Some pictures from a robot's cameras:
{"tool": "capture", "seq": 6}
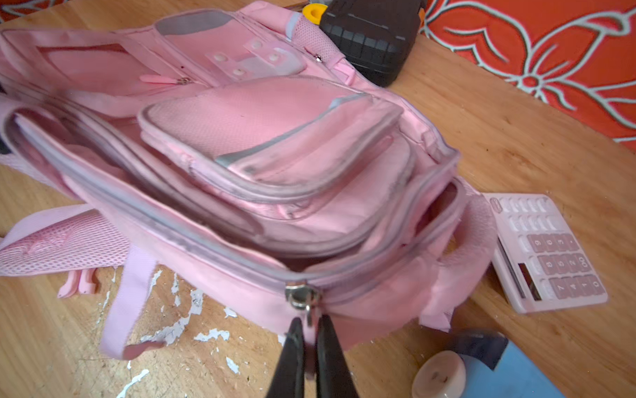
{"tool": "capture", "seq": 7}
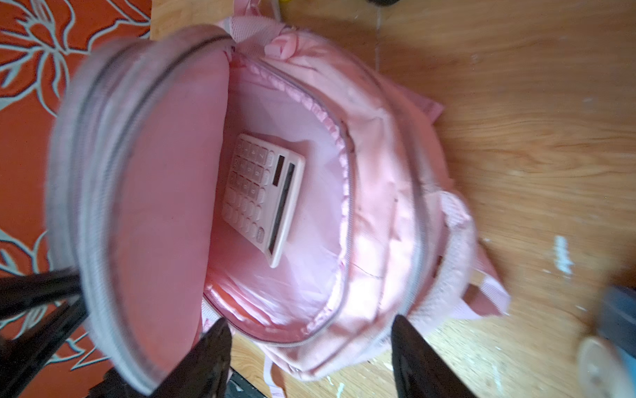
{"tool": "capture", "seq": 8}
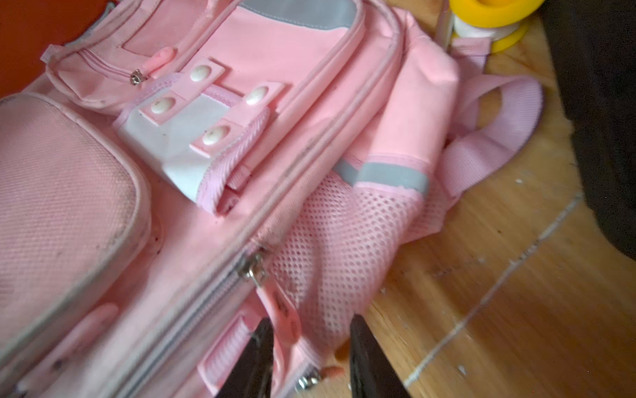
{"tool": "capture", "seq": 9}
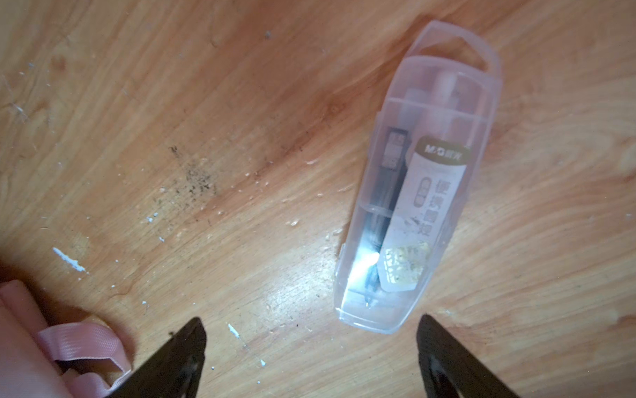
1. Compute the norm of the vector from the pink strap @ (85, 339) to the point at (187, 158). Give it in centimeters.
Roughly 18.2 centimeters
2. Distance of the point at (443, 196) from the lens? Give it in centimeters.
Roughly 10.6 centimeters
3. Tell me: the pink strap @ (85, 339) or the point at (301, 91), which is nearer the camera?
The point at (301, 91)
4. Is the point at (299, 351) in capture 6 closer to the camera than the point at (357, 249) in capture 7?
Yes
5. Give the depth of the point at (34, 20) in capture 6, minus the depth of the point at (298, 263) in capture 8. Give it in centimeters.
26.0 centimeters
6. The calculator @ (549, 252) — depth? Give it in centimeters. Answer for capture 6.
Roughly 26.7 centimeters
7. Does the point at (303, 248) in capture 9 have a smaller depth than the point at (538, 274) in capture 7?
Yes
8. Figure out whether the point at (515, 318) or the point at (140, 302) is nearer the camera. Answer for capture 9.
The point at (515, 318)
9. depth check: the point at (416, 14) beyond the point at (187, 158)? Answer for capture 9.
No
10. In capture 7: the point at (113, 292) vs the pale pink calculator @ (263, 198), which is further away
The pale pink calculator @ (263, 198)
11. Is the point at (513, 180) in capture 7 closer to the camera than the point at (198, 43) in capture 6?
Yes
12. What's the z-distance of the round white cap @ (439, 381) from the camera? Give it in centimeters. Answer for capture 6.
Roughly 18.3 centimeters
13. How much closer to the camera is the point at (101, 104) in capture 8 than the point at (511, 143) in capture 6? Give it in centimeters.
17.7 centimeters
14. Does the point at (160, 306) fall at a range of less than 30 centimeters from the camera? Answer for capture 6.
Yes
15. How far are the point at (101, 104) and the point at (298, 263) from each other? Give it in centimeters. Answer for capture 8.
Roughly 20.4 centimeters
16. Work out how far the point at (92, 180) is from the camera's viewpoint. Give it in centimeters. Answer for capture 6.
Roughly 10.4 centimeters
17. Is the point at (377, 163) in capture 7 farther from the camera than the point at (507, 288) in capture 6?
No
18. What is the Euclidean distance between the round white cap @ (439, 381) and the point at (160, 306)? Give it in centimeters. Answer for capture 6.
Roughly 24.5 centimeters
